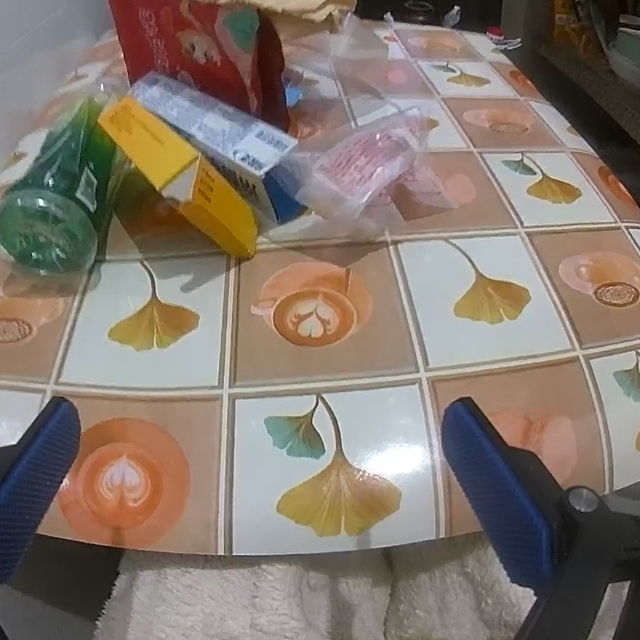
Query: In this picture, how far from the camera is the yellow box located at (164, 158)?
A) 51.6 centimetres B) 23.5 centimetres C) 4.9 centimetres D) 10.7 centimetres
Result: B
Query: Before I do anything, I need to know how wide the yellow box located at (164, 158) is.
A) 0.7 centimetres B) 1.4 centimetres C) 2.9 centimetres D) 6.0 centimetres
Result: C
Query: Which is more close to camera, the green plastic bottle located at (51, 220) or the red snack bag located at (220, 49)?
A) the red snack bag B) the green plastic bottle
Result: B
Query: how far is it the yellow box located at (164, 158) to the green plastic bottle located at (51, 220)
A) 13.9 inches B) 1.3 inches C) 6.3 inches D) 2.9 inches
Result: D
